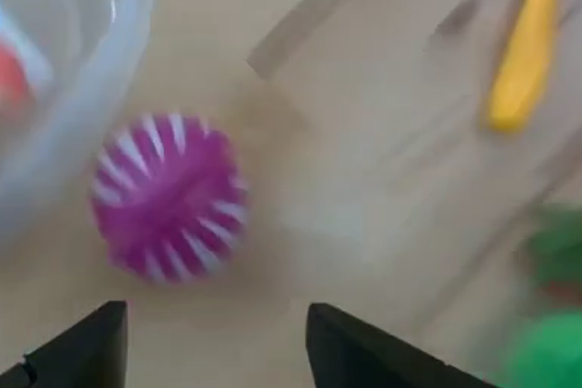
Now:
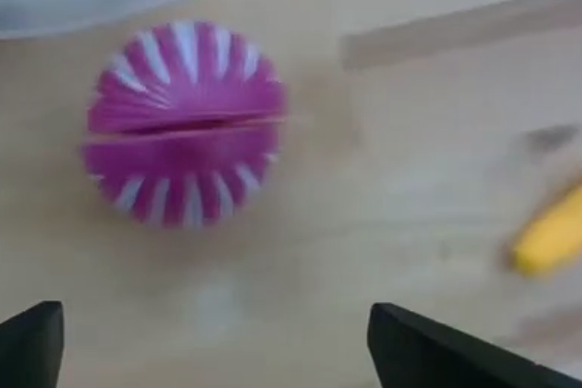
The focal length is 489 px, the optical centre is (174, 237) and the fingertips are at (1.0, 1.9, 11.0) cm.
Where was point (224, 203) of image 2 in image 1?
[225, 238]
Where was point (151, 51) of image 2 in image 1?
[112, 170]
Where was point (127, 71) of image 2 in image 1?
[105, 192]
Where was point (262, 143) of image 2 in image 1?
[226, 176]
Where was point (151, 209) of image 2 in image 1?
[173, 273]
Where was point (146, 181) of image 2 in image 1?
[157, 256]
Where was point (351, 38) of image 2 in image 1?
[252, 53]
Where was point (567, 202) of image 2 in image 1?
[511, 49]
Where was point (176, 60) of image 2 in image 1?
[130, 166]
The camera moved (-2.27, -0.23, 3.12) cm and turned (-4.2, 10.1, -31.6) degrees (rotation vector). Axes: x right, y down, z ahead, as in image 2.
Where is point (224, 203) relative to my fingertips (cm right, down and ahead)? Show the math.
Same point in image 1: (225, 238)
Lens distortion: small
Without the rotation = (225, 238) rotated by (4.2, -10.1, 31.6) degrees = (144, 207)
Shift in x = 144 - 224 = -80 px
Pixels from centre = 144 - 174 = -30 px
Depth = (focal length × move right - pixels from centre × move ahead) / shift = (489 × (-2.27) - (-30) × 3.12) / (-80) = (-1110.03 - (-93.6)) / (-80) = -1016.43 / (-80) = 12.7 cm
Right of the camera = (x - centre x) × depth / focal length = (224 - 174) × 12.7 / 489 = 1.3 cm
Down from the camera = (y - centre y) × depth / focal length = (203 - 237) × 12.7 / 489 = -0.9 cm
Offset = (right, down, depth) - fingertips = (1.3, -0.9, 12.7) - (1.0, 1.9, 11.0) = (0.3, -2.8, 1.7) cm
Would closing now pinch that exact spot? no
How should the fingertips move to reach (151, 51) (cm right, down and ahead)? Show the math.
Same point in image 1: (112, 170)
Lens distortion: small
Without the rotation = (112, 170) rotated by (4.2, -10.1, 31.6) degrees = (82, 84)
Shift in x = 82 - 151 = -69 px
Pixels from centre = 82 - 174 = -92 px
Depth = (focal length × move right - pixels from centre × move ahead) / shift = (489 × (-2.27) - (-92) × 3.12) / (-69) = (-1110.03 - (-287.04)) / (-69) = -822.99 / (-69) = 11.9 cm
Right of the camera = (x - centre x) × depth / focal length = (151 - 174) × 11.9 / 489 = -0.6 cm
Down from the camera = (y - centre y) × depth / focal length = (51 - 237) × 11.9 / 489 = -4.5 cm
Offset = (right, down, depth) - fingertips = (-0.6, -4.5, 11.9) - (1.0, 1.9, 11.0) = (-1.6, -6.4, 0.9) cm
Would closing now pinch that exact spot? no
